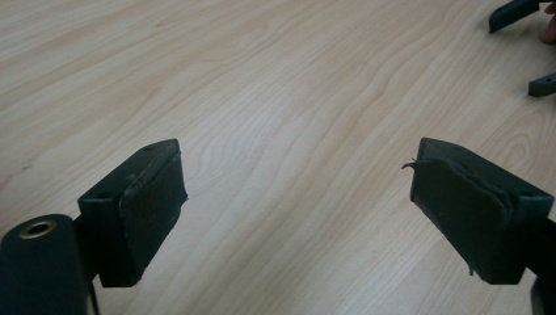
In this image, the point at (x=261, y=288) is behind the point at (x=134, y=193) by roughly 9.8 centimeters.
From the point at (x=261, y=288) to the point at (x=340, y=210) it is 7.2 centimeters.
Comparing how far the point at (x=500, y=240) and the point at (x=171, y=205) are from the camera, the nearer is the point at (x=500, y=240).
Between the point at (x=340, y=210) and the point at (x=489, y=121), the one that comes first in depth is the point at (x=340, y=210).
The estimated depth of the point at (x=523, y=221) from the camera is 6.1 centimeters.
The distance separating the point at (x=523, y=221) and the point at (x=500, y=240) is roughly 0.6 centimeters.
